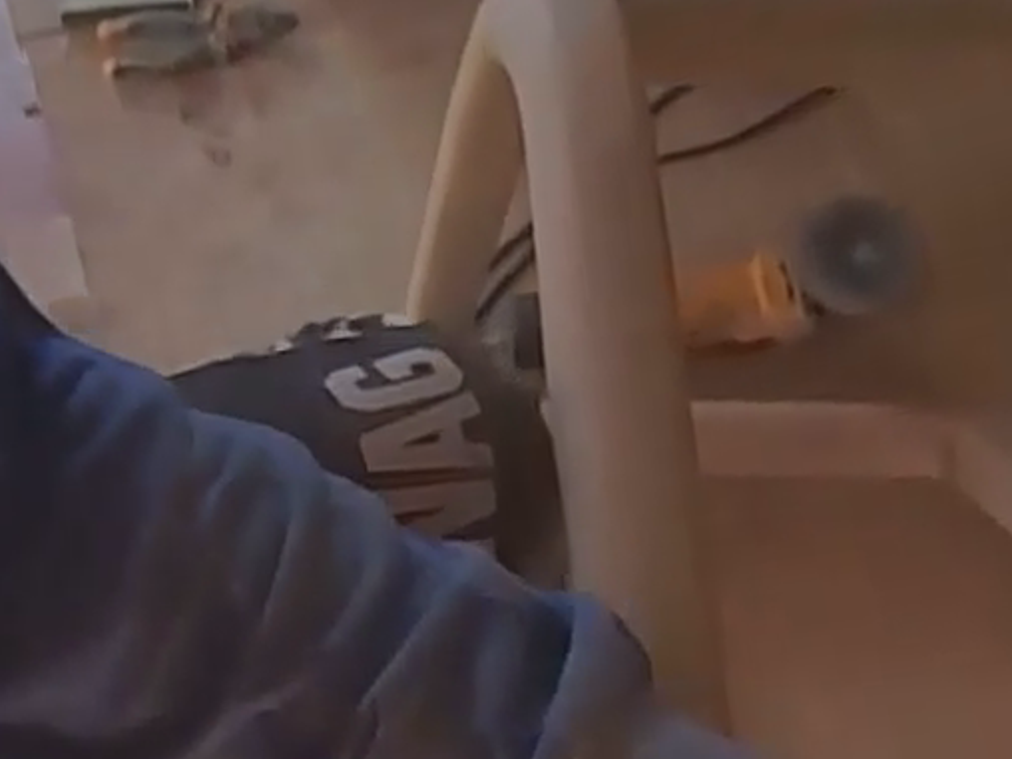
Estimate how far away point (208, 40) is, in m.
1.161
